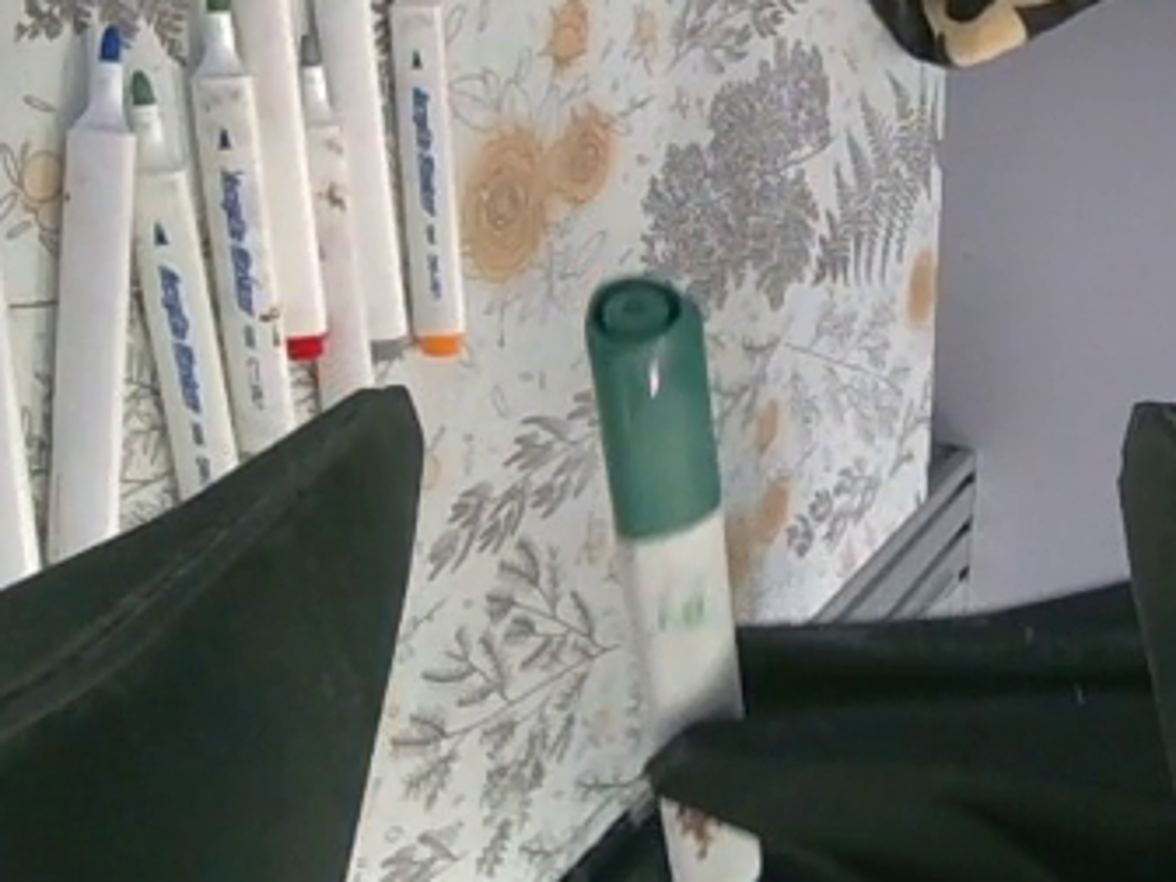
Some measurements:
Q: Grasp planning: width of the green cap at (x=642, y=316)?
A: A gripper closing on the green cap at (x=642, y=316) needs an opening of about 1.2 centimeters.
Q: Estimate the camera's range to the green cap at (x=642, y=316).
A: The green cap at (x=642, y=316) sits 15.6 centimeters from the camera.
